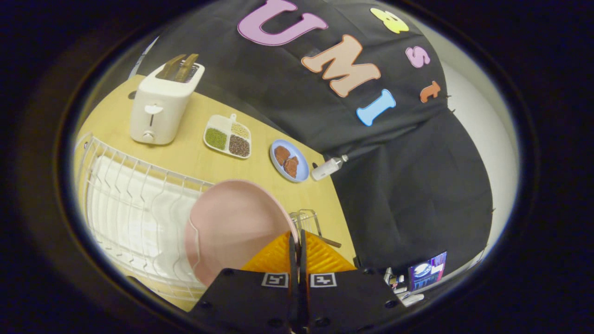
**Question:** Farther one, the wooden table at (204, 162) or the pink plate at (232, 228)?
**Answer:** The wooden table.

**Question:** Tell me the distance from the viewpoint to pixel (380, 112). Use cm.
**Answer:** 86.5 cm.

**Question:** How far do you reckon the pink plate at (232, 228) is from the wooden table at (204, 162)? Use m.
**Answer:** 0.259 m.

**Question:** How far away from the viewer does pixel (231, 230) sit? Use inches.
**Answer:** 7.7 in.

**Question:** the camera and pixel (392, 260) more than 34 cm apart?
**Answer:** Yes.

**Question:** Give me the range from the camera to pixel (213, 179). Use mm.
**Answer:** 355 mm.

